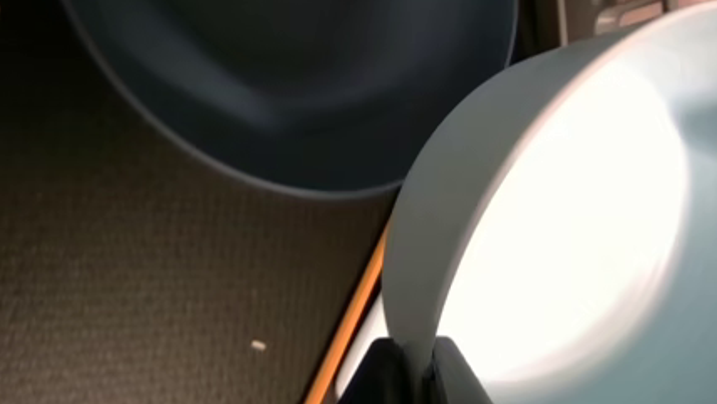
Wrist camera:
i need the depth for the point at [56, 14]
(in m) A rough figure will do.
0.21m
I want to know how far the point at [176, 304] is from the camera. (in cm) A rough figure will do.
24cm
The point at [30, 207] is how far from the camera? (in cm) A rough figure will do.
21cm
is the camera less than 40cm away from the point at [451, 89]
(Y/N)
Y
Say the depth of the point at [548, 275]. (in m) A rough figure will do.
0.14m
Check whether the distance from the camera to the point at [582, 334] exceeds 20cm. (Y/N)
N
